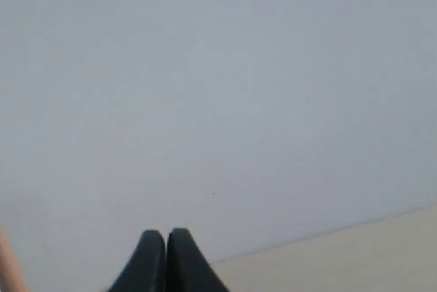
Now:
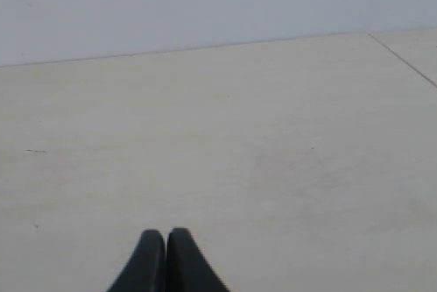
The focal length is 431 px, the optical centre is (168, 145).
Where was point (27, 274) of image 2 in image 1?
out of view
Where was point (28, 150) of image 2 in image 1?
out of view
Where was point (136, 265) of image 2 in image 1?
on the gripper
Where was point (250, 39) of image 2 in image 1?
[330, 228]
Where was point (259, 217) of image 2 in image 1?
out of view
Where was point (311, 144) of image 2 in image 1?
out of view
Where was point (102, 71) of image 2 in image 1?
hidden
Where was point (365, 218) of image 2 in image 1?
out of view
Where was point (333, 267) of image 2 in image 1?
out of view
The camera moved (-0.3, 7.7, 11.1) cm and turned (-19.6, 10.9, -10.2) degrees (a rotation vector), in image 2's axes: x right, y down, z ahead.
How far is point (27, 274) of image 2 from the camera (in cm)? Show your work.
In image 1: out of view, so can't triangulate
Depth ≈ 33.4 cm
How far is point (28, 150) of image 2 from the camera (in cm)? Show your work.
In image 1: out of view, so can't triangulate
Depth ≈ 47.3 cm
